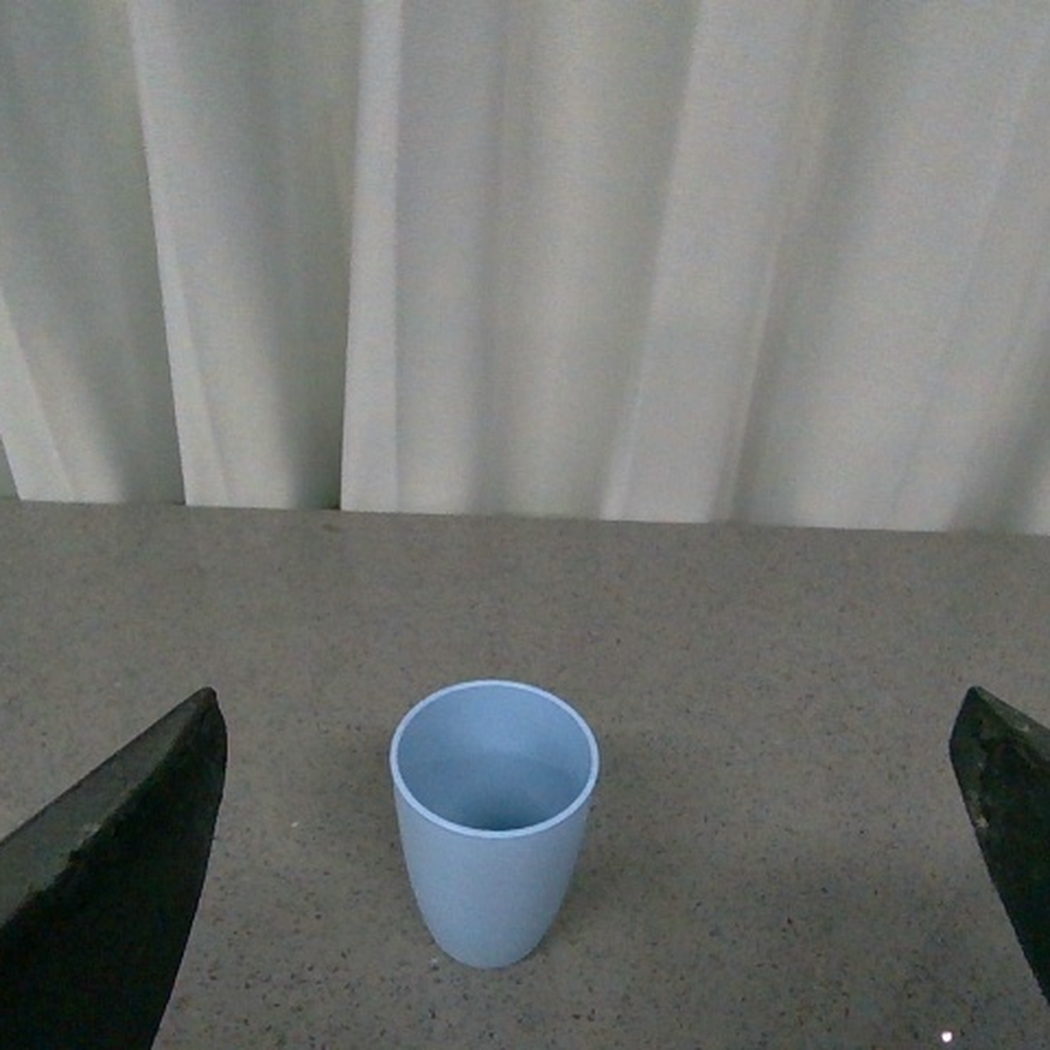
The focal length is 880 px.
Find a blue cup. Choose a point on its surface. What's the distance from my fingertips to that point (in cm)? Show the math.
Where the fingertips would meet: at (574, 721), depth ≈ 10.2 cm
Blue cup: at (495, 760), depth ≈ 37.4 cm
Forward = object depth - fingertip depth = 37.4 - 10.2 = 27.2 cm
Right of the fingertips ≈ -1.0 cm
Down from the fingertips ≈ 7.4 cm
Straight-line distance = √(forward² + right² + down²) = √(27.2² + (-1.0)² + 7.4²) = 28.2 cm
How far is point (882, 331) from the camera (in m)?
0.58
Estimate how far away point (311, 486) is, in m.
0.68
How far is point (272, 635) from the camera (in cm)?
54.2
